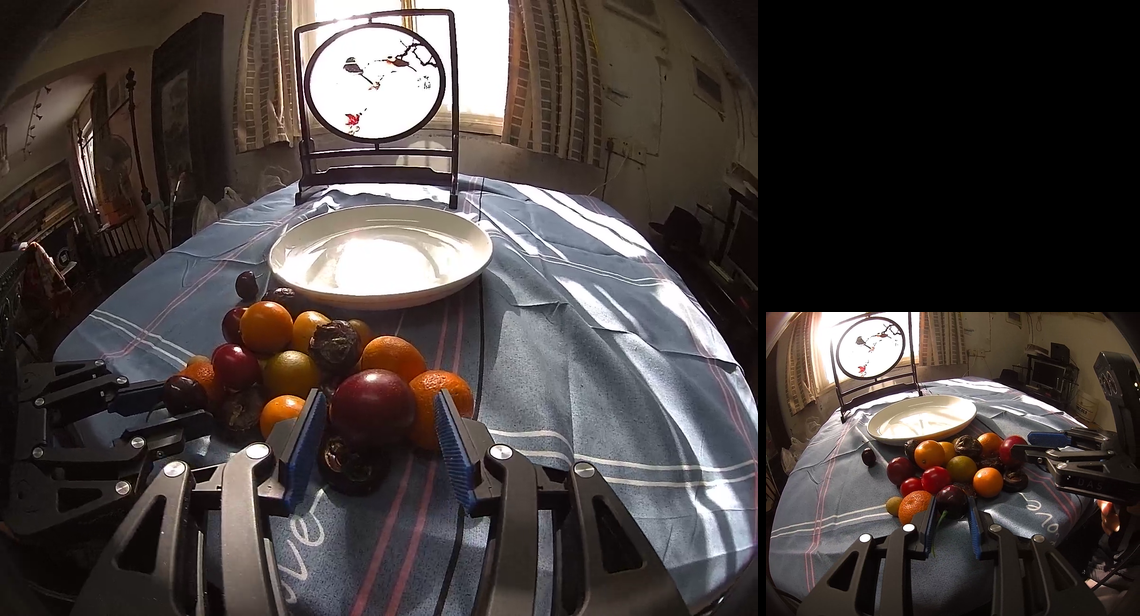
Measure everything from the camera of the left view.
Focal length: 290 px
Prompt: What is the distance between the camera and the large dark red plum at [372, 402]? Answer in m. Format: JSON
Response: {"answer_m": 0.126}

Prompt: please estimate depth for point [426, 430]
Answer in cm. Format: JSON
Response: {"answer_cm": 14.3}

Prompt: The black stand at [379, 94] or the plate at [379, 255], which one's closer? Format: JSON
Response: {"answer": "plate"}

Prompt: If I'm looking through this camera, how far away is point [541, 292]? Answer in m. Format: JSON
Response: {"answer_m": 0.262}

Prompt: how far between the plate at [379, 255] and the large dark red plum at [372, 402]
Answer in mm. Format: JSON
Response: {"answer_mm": 249}

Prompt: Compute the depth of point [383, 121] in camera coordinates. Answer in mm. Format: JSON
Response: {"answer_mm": 519}

